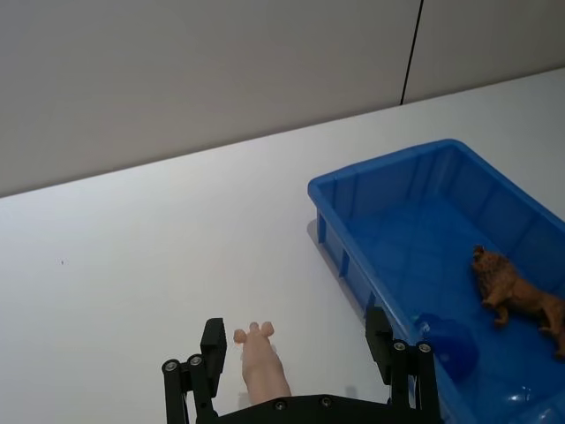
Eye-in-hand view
Prompt: the depth at the spot at (463, 166) in inches? Say it as you would aloud.
Response: fourteen inches

Prompt: Which sits in front relative to the camera, the spot at (337, 153) or the spot at pixel (264, 369)?
Response: the spot at pixel (264, 369)

Prompt: I want to know how far the spot at (257, 304) is from the camera. (Unit: inches) Say it as you would aloud.
Response: thirteen inches

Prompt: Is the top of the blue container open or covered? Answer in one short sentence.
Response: The top of the blue container is open.

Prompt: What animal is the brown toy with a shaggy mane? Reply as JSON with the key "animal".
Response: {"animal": "lion"}

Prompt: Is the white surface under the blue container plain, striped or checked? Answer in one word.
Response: Plain

Prompt: Identify the one closer to the camera: the spot at (437, 234) or the spot at (172, 85).
Response: the spot at (437, 234)

